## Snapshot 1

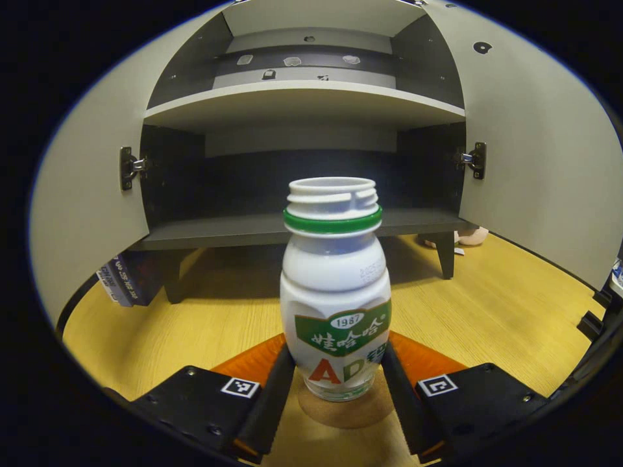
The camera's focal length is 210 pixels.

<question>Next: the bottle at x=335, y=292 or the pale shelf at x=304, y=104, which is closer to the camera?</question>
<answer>The bottle.</answer>
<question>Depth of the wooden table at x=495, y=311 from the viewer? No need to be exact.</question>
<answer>0.20 m.</answer>
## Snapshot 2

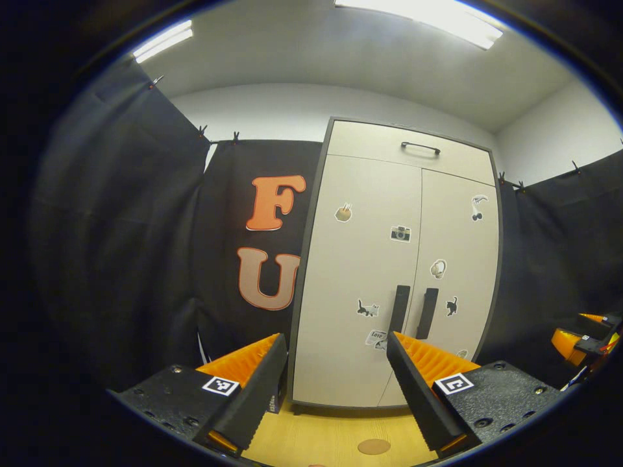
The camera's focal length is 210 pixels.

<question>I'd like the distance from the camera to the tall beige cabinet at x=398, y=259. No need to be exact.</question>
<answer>0.43 m.</answer>
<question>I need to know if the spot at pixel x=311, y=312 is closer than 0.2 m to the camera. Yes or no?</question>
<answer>No.</answer>
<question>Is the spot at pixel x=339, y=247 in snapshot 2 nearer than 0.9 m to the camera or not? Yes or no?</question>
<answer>Yes.</answer>
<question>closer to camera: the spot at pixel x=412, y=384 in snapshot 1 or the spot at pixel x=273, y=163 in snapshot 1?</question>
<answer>The spot at pixel x=412, y=384 in snapshot 1.</answer>
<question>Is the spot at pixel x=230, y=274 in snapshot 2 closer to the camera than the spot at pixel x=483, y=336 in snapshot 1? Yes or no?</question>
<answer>No.</answer>
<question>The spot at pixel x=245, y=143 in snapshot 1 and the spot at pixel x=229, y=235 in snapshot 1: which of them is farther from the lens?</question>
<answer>The spot at pixel x=245, y=143 in snapshot 1.</answer>
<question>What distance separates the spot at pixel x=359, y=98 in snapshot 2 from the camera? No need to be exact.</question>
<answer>1.47 m.</answer>
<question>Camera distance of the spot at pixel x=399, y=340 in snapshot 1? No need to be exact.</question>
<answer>0.11 m.</answer>
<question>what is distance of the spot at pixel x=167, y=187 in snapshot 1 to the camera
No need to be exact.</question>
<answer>0.27 m.</answer>
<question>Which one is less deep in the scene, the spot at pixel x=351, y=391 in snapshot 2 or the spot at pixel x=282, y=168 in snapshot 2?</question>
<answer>The spot at pixel x=351, y=391 in snapshot 2.</answer>
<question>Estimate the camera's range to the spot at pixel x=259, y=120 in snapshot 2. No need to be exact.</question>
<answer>1.26 m.</answer>
